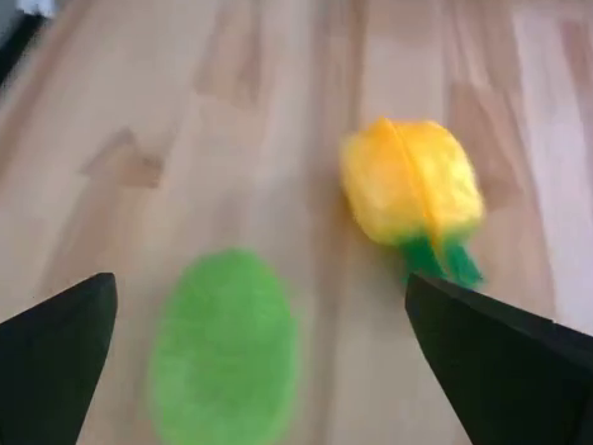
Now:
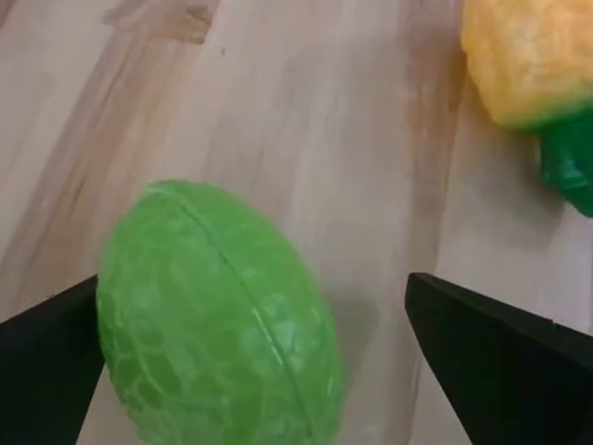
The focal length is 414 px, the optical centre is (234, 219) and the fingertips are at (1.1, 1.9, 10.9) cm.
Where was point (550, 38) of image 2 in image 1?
[386, 194]
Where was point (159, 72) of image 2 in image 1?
[124, 211]
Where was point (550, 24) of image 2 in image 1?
[384, 185]
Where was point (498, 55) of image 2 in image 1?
[361, 199]
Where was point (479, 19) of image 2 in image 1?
[347, 174]
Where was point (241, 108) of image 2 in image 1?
[188, 235]
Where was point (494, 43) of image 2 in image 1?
[358, 191]
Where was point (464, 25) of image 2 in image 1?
[341, 176]
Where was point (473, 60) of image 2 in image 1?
[351, 198]
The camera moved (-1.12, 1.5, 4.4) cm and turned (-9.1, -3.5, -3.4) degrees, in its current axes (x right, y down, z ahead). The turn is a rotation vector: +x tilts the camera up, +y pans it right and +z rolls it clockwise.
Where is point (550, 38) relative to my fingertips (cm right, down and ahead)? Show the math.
Same point in image 1: (386, 194)
Lens distortion: small
Without the rotation = (386, 194) rotated by (9.1, 3.5, 3.4) degrees = (422, 136)
Parallax in x = 422 - 550 = -128 px
Pixels from centre = 422 - 234 = 188 px
Depth = (focal length × move right - pixels from centre × move ahead) / parallax = (414 × (-1.12) - 188 × 4.4) / (-128) = (-463.68 - 827.2) / (-128) = -1290.88 / (-128) = 10.1 cm
Right of the camera = (x - centre x) × depth / focal length = (550 - 234) × 10.1 / 414 = 7.7 cm
Down from the camera = (y - centre y) × depth / focal length = (38 - 219) × 10.1 / 414 = -4.4 cm
Offset = (right, down, depth) - fingertips = (7.7, -4.4, 10.1) - (1.1, 1.9, 10.9) = (6.6, -6.3, -0.8) cm
Would closing now pinch that exact spot? no
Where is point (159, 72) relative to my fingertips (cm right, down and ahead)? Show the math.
Same point in image 1: (124, 211)
Lens distortion: small
Without the rotation = (124, 211) rotated by (9.1, 3.5, 3.4) degrees = (152, 139)
Parallax in y = 139 - 72 = 67 px
Pixels from centre = 139 - 219 = -80 px
Depth = (focal length × move down - pixels from centre × move ahead) / parallax = (414 × 1.5 - (-80) × 4.4) / 67 = (621 - (-352)) / 67 = 973 / 67 = 14.5 cm
Right of the camera = (x - centre x) × depth / focal length = (159 - 234) × 14.5 / 414 = -2.6 cm
Down from the camera = (y - centre y) × depth / focal length = (72 - 219) × 14.5 / 414 = -5.1 cm
Offset = (right, down, depth) - fingertips = (-2.6, -5.1, 14.5) - (1.1, 1.9, 10.9) = (-3.7, -7.0, 3.6) cm
Would closing now pinch that exact spot? no
